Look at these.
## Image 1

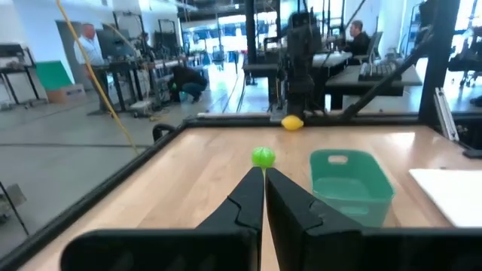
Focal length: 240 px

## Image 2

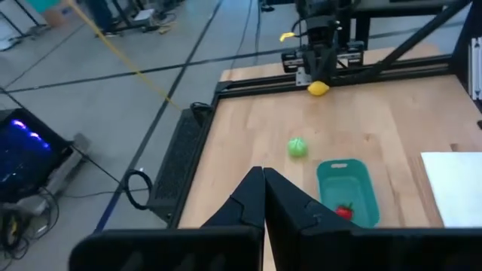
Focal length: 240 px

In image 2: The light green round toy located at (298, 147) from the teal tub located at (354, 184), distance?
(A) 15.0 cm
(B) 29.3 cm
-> (A)
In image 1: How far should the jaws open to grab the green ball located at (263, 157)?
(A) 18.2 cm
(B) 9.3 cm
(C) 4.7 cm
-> (C)
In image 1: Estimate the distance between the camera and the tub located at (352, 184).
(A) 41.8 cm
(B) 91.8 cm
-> (A)
